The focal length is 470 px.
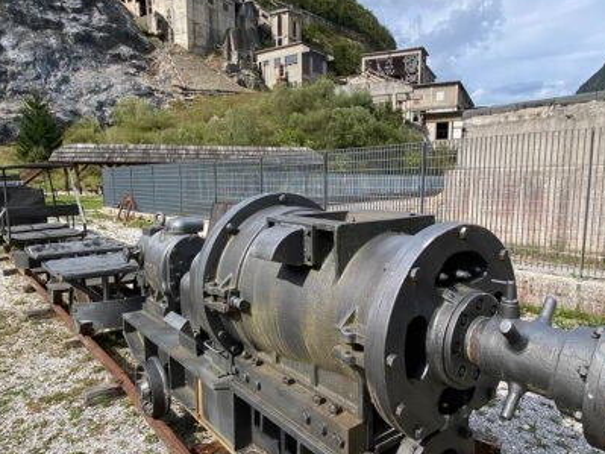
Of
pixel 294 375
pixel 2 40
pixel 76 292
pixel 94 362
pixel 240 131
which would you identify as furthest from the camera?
pixel 2 40

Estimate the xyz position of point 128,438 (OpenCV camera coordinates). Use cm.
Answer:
(-145, 176, 385)

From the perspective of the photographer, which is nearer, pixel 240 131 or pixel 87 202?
pixel 87 202

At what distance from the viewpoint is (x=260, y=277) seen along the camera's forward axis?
8.04 feet

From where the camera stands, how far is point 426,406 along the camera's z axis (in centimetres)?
190

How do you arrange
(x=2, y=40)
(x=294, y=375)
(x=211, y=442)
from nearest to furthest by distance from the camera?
(x=294, y=375) < (x=211, y=442) < (x=2, y=40)

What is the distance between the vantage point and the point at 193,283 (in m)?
2.87

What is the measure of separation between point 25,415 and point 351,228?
13.0 ft

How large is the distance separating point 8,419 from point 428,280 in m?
4.23

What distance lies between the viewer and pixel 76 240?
9.39 metres

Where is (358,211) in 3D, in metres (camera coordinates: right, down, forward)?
(0.31, -0.08, 2.64)

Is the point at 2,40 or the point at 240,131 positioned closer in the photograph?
the point at 240,131

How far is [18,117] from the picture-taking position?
54606 millimetres

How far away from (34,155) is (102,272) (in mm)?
45054

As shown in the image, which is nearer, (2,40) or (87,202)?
(87,202)

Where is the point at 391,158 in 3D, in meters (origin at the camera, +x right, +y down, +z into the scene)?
(1.83, -1.38, 9.66)

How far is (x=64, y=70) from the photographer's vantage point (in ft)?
203

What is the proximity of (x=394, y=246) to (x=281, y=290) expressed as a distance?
2.03 feet

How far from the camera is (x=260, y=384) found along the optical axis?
2.52m

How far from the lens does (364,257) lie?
79.9 inches

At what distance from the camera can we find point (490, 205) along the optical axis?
29.7 ft

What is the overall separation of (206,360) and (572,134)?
7.58 metres

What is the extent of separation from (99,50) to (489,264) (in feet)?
243
